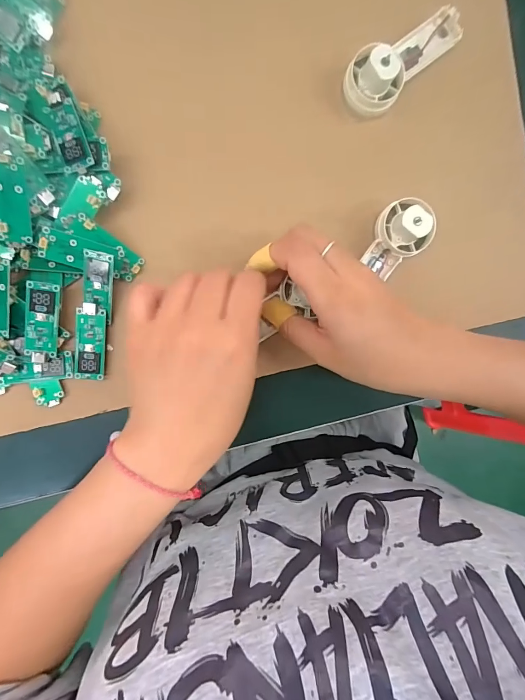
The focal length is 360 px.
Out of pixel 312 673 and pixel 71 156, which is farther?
pixel 71 156

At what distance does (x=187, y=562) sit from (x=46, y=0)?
1.187ft

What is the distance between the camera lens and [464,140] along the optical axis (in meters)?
0.28

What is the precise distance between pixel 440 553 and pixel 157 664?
144mm

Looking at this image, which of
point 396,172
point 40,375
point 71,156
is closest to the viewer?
point 71,156

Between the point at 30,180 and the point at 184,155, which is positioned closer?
the point at 30,180

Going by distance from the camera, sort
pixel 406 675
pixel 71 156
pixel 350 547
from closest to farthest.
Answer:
pixel 406 675
pixel 350 547
pixel 71 156

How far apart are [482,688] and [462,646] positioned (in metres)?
0.01

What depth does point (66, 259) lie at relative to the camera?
0.23m

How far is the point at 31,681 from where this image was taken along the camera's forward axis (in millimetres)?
199

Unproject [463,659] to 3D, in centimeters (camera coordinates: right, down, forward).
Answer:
(8.3, 12.8, 14.5)

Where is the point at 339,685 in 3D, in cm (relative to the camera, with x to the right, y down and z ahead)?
(3.0, 13.1, 13.6)

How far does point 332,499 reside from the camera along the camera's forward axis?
0.22 meters

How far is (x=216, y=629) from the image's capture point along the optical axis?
0.17m

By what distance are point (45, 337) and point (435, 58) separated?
13.28 inches

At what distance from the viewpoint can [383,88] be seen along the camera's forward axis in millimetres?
255

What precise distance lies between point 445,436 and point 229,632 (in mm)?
1013

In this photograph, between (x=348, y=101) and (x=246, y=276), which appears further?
(x=348, y=101)

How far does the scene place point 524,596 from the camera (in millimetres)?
162

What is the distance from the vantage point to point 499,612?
0.498ft

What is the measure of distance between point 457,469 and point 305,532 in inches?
38.41

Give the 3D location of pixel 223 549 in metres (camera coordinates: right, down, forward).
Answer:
(-0.023, 0.117, 0.208)

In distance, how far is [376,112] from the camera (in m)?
0.26
